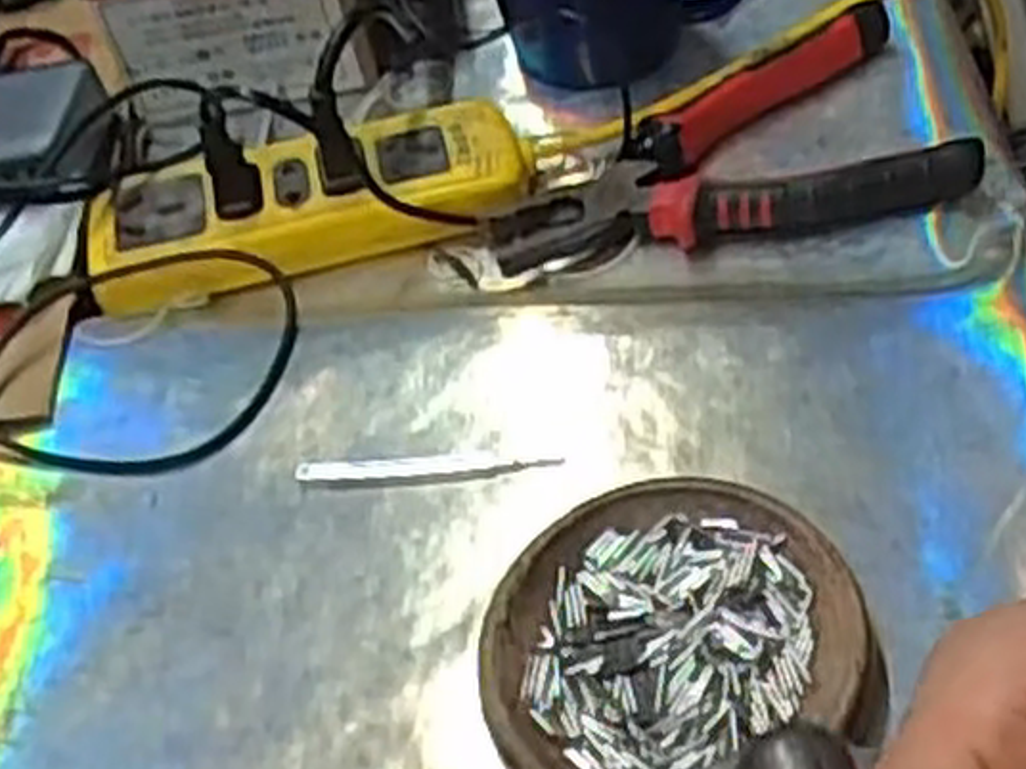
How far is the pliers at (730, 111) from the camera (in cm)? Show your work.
Opposite edges: (496, 260), (886, 44)
Actual size across the view ≈ 18.5 cm
Size in the image = √((886 − 496)² + (260 − 44)²) = 446 px
Focal length ≈ 1430 px
Distance = focal length × actual size ÷ size in the image = 1430 × 18.5 ÷ 446 = 59.3 cm
